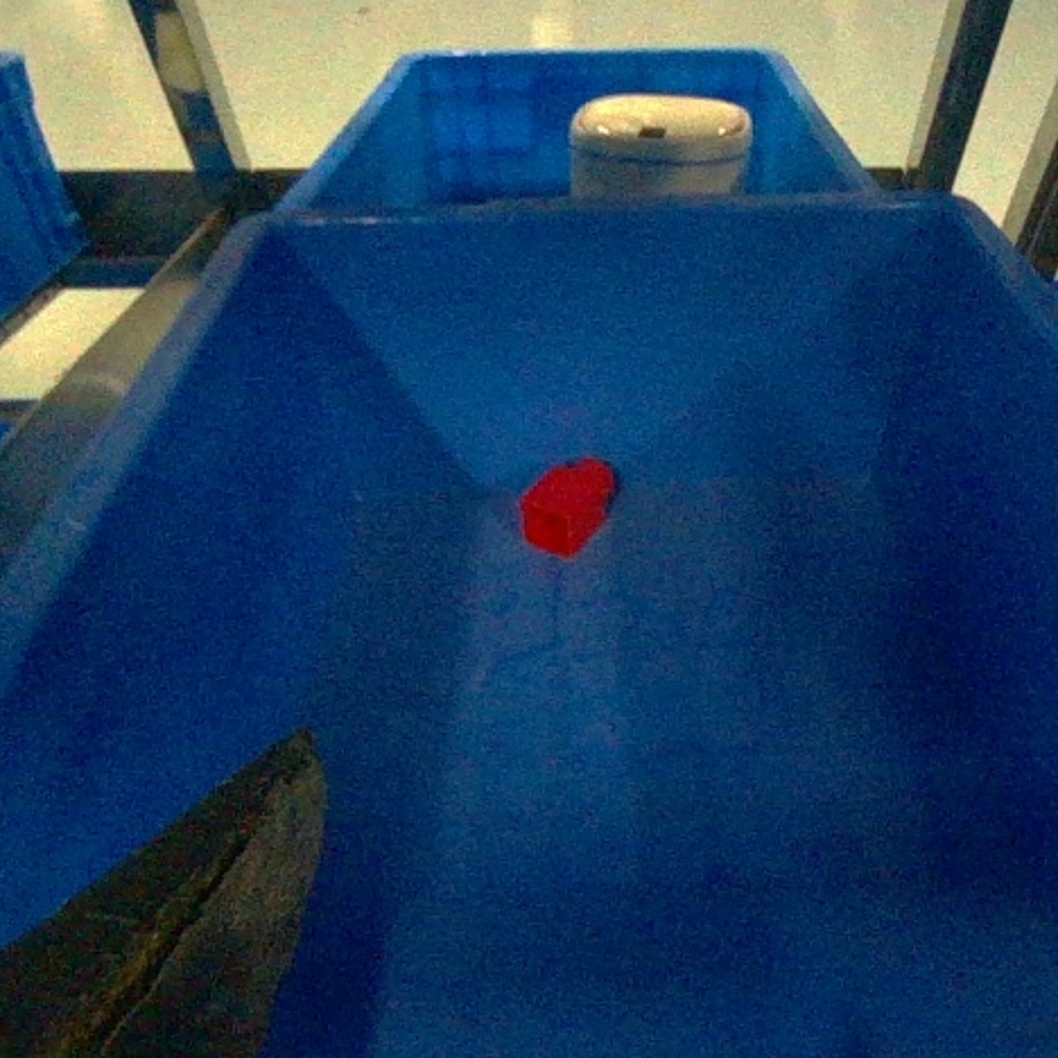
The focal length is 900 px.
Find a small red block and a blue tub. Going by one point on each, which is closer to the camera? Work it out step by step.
Small red block: at (564, 509), depth ≈ 49.4 cm
Blue tub: at (695, 796), depth ≈ 39.4 cm
Comparison: 39.4 < 49.4
Answer: blue tub
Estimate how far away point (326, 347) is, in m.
0.468
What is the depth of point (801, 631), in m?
0.463
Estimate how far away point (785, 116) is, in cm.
70.3
